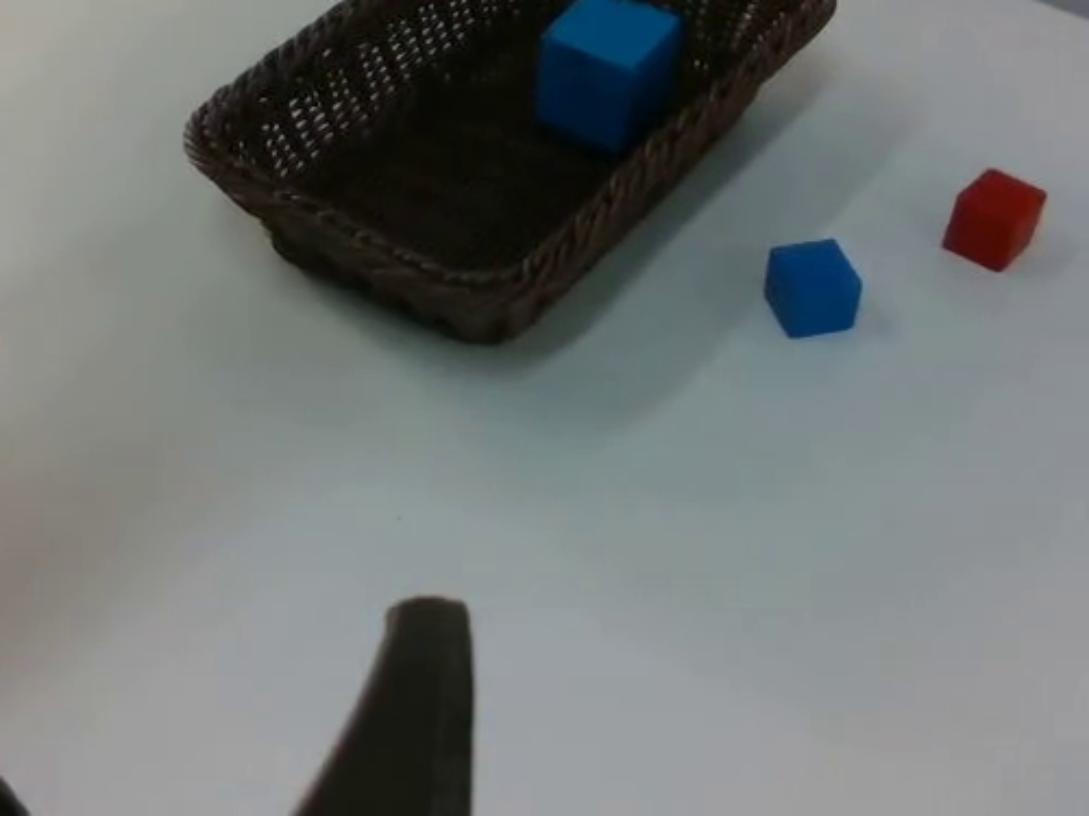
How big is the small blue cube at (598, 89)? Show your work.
Actual size ≈ 7.1 cm
Edge pixels: (582, 142), (626, 1)
Apparent size = √((626 - 582)² + (142 - 1)²) = 148 px
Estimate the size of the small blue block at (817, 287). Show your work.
Actual size ≈ 4.0 cm
Edge pixels: (765, 295), (860, 282)
Apparent size = √((860 - 765)² + (295 - 282)²) = 96 px
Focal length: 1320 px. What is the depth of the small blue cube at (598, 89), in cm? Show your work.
Distance = focal length · actual size / apparent size = 1320 · 7.1 / 148 = 63.3 cm
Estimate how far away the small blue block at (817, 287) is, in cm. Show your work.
Distance = focal length · actual size / apparent size = 1320 · 4.0 / 96 = 55.0 cm
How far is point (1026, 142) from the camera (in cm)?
66.7
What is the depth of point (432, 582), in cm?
49.8
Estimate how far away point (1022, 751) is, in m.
0.438
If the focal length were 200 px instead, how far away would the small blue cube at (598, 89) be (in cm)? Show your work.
Distance = focal length · actual size / apparent size = 200 · 7.1 / 148 = 9.6 cm
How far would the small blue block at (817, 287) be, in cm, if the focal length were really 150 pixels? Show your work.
Distance = focal length · actual size / apparent size = 150 · 4.0 / 96 = 6.2 cm
